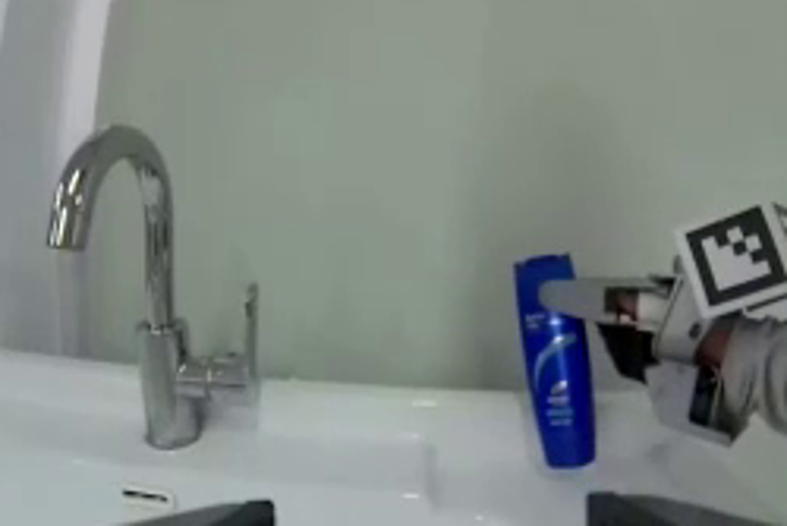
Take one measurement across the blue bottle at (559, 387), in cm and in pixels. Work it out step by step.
Actual size ≈ 17.6 cm
Opposite edges: (545, 255), (569, 468)
Size in the image = √((569 - 545)² + (468 - 255)²) = 214 px
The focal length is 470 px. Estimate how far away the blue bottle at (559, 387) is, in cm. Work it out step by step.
Distance = focal length × actual size / size in the image = 470 × 17.6 / 214 = 38.7 cm
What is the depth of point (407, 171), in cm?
54.6
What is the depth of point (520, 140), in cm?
54.2
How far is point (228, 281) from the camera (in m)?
0.559
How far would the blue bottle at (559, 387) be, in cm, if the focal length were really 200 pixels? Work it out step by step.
Distance = focal length × actual size / size in the image = 200 × 17.6 / 214 = 16.4 cm
